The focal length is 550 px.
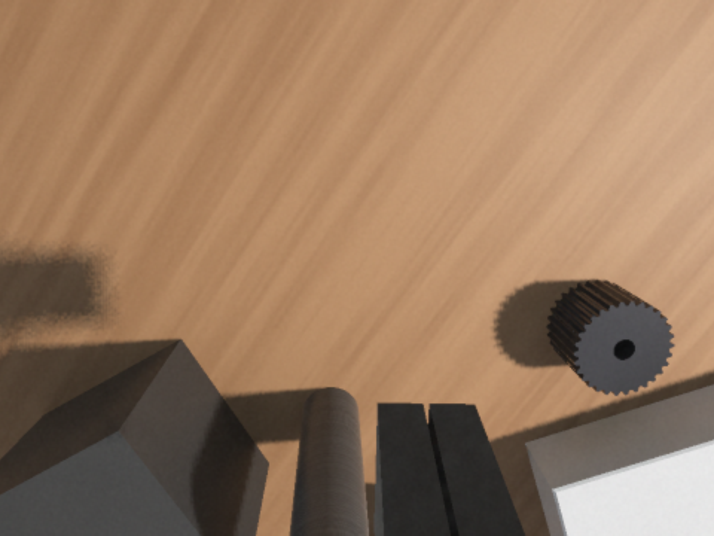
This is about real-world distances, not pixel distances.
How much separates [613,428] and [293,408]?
111 mm

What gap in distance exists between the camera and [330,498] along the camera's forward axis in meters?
0.134

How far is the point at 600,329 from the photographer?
0.533ft

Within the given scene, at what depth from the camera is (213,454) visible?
163 millimetres

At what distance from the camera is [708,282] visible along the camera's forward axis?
0.184 metres

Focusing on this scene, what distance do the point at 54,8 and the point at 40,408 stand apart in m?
0.126

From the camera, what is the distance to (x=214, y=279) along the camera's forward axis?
177 millimetres

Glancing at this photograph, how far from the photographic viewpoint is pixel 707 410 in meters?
0.183

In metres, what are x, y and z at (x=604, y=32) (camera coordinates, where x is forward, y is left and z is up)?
(0.162, -0.073, 0.069)

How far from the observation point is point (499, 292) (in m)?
0.182

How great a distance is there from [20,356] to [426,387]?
13.5 centimetres

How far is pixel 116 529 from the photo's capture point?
13.6cm

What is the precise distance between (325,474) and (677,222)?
5.36 inches

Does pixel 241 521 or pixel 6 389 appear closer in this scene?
pixel 241 521

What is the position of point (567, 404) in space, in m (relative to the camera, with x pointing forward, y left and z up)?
(0.194, -0.074, -0.048)

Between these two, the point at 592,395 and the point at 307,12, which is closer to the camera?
the point at 307,12

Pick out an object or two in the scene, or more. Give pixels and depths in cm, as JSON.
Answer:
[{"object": "gear", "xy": [597, 331], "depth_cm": 16.3}, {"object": "cube", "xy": [125, 463], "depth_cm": 13.1}, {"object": "box", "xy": [704, 460], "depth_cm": 17.1}, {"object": "cylinder", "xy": [329, 468], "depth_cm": 14.5}]
